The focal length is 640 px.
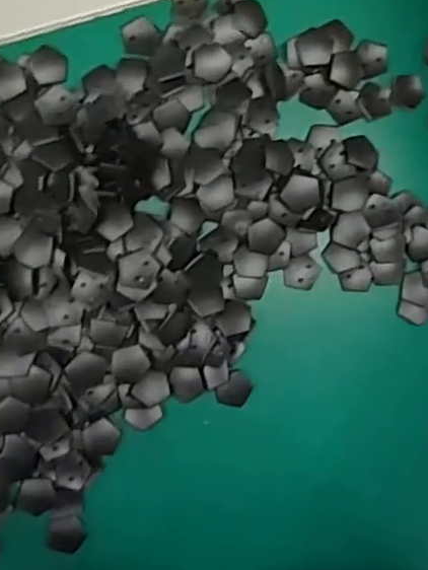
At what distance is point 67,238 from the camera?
0.298m

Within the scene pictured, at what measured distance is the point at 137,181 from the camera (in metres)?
0.308

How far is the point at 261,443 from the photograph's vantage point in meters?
0.333

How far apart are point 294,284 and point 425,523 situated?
0.149 m

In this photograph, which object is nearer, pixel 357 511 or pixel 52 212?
pixel 52 212

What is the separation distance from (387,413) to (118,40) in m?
0.240

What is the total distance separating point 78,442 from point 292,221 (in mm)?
153

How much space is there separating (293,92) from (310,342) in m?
0.128

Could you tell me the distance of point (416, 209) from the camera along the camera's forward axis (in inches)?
13.07

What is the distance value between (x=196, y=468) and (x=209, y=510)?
0.023 m

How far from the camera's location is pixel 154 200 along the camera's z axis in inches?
12.55

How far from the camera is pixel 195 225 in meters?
0.318

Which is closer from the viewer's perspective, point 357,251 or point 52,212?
point 52,212

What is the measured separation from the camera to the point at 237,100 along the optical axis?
314 millimetres

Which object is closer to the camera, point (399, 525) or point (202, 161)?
point (202, 161)

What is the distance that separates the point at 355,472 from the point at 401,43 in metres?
0.226

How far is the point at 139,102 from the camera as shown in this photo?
0.311m

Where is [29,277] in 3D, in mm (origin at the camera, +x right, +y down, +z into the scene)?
(-86, -4, 296)

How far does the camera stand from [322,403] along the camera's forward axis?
33.9cm

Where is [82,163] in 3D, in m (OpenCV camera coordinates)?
(-0.063, -0.058, 0.303)

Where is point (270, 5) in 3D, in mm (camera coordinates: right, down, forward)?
(29, -142, 322)
